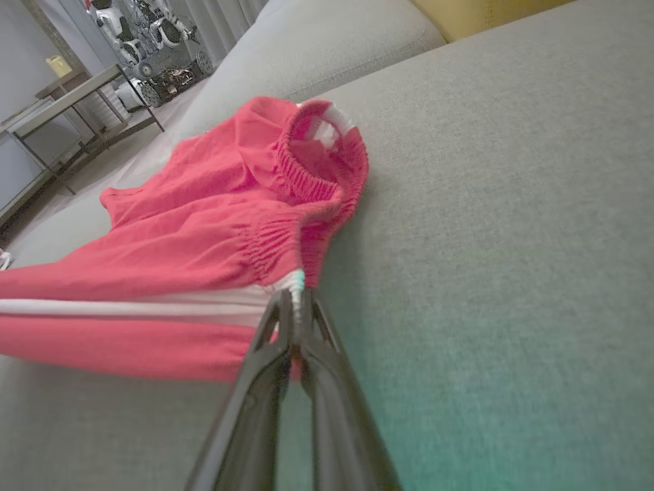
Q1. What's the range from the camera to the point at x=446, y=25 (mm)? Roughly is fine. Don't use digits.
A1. Six hundred six millimetres

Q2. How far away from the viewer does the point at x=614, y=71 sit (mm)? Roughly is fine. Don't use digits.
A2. Two hundred twenty-five millimetres

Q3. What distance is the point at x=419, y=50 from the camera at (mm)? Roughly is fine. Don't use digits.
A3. Five hundred seventy-seven millimetres

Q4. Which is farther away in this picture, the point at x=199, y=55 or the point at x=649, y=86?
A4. The point at x=199, y=55

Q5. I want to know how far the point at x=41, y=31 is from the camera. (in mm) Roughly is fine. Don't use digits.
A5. Two thousand six hundred eighty-seven millimetres

